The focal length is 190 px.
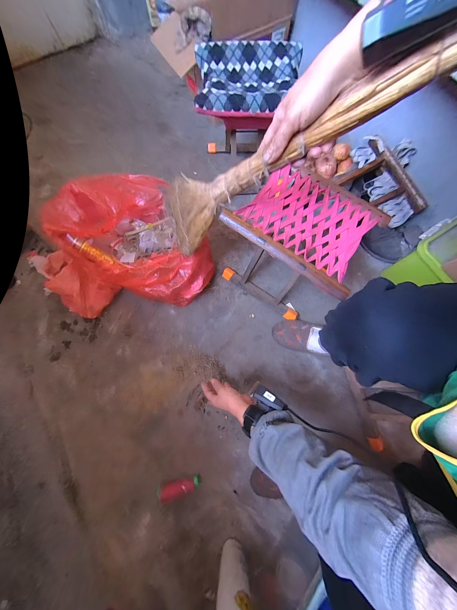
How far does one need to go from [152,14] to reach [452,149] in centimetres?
163.9

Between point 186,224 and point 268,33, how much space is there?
2.853 feet

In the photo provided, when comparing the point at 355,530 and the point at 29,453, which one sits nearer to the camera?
the point at 355,530

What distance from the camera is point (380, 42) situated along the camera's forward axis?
6.36 inches

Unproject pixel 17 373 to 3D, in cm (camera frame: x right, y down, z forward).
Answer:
(-66.3, 21.6, 60.7)

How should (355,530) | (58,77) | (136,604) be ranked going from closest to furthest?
(355,530) < (136,604) < (58,77)

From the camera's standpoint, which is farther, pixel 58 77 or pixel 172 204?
pixel 58 77

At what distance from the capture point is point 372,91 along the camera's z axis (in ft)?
0.65

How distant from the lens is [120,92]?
914 millimetres

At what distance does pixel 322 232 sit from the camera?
17.00 inches

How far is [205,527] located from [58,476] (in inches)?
17.33

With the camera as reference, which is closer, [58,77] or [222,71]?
[222,71]

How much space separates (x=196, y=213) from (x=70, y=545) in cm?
88.4

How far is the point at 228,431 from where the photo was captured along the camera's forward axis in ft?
1.98

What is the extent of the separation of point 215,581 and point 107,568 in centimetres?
29.1

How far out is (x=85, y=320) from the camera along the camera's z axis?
0.69m

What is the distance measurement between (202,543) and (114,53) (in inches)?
84.26

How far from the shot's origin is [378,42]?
161 millimetres

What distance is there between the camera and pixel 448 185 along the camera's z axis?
24.03 inches

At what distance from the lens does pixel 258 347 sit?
0.66 m

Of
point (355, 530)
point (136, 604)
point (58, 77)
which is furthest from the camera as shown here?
point (58, 77)

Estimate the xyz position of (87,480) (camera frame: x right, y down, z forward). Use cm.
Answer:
(-39.8, 49.4, 54.7)

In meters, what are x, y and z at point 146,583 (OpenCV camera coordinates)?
(-0.215, 0.728, 0.507)
